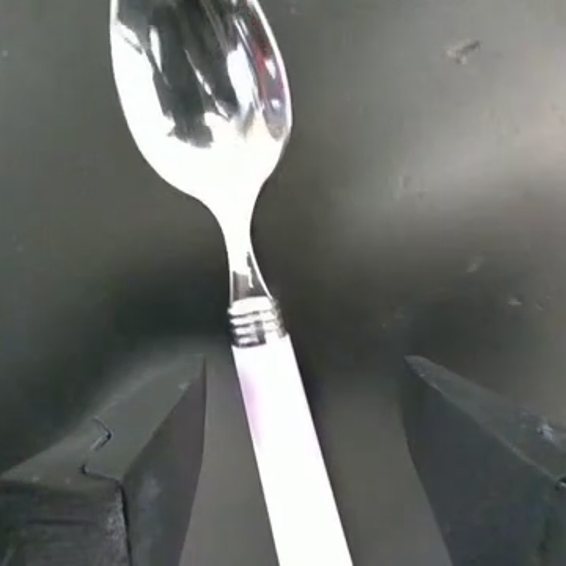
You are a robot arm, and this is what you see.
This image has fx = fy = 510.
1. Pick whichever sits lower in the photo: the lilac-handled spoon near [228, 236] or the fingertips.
the fingertips
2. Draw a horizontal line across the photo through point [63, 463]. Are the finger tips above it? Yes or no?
yes
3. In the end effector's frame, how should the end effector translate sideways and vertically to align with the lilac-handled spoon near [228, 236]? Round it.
0.02 m left, 0.03 m up
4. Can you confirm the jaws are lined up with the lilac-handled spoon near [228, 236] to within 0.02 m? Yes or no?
no
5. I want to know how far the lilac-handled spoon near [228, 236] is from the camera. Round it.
approximately 0.11 m
